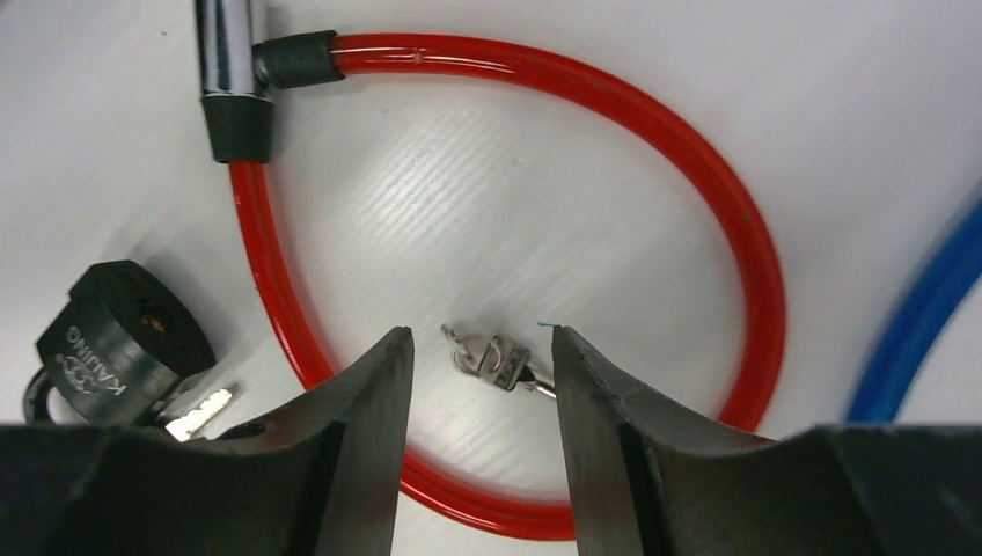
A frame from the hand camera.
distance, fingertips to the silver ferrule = 13.7cm
